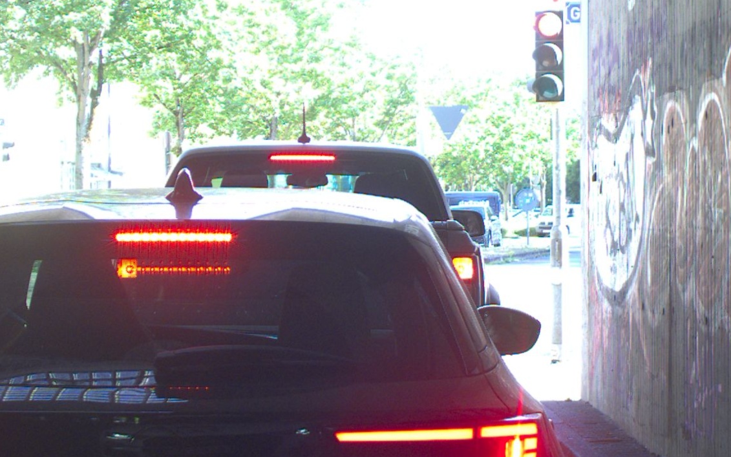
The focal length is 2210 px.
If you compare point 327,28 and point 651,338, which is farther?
point 327,28

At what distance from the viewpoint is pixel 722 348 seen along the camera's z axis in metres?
10.9

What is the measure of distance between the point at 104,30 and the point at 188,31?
3029 mm

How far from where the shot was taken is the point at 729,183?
424 inches

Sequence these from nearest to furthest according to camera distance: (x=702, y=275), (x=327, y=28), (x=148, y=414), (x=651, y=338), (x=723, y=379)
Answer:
(x=148, y=414) → (x=723, y=379) → (x=702, y=275) → (x=651, y=338) → (x=327, y=28)

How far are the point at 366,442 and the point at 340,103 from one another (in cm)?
7358

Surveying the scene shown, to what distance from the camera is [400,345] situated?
476 centimetres

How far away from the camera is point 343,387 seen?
448 centimetres

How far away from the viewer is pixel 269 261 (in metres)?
4.76

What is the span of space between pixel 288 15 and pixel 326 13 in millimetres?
11017

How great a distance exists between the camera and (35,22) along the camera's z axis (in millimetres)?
53197

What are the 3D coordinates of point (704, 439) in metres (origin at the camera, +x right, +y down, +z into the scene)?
(1.76, 1.08, 11.45)

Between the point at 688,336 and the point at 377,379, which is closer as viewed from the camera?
the point at 377,379

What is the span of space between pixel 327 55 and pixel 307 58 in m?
0.79

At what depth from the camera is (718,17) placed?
11.0 metres

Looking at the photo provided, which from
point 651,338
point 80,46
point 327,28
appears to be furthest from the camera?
point 327,28

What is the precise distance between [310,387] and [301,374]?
1.4 inches

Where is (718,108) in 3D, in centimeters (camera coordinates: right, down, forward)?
(176, -59, 1104)

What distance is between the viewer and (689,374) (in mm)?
11891

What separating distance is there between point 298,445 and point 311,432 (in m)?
0.05

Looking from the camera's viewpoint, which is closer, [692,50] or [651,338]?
[692,50]

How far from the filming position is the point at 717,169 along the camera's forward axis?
36.2 feet

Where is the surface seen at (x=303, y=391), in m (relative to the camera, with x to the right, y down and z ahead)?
(-0.12, 0.32, 4.42)
